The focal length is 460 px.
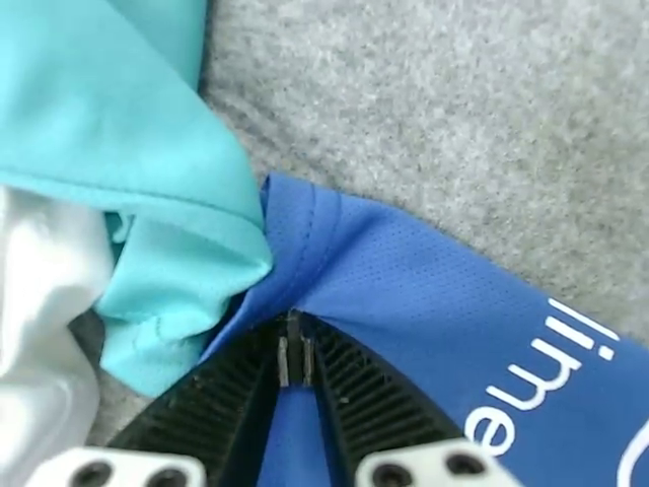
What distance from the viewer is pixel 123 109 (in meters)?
0.082

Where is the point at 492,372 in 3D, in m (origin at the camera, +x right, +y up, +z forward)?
(0.044, -0.033, 0.116)

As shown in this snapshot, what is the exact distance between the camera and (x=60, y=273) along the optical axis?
0.302 feet

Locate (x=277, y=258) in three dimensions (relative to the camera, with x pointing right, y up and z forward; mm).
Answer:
(-9, -5, 107)

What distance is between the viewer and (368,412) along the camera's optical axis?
0.086 metres

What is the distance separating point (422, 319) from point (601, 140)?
64 millimetres

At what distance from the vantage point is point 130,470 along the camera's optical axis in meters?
0.070

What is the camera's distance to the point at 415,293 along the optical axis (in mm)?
115

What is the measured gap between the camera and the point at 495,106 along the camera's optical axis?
0.384 ft

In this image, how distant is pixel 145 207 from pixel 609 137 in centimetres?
11.2

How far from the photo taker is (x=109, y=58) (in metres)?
0.082

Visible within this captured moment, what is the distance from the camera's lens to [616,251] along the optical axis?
12.0cm

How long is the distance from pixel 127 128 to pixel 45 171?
1.5cm

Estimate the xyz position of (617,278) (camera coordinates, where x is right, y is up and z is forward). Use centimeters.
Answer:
(7.9, -1.0, 12.1)

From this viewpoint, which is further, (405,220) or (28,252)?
(405,220)

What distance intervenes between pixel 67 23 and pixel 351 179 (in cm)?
6.9

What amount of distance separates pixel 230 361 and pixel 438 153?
7.2 cm

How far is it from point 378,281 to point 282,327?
2.6 cm

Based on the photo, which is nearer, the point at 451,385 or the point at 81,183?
the point at 81,183

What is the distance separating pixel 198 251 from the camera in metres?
0.097
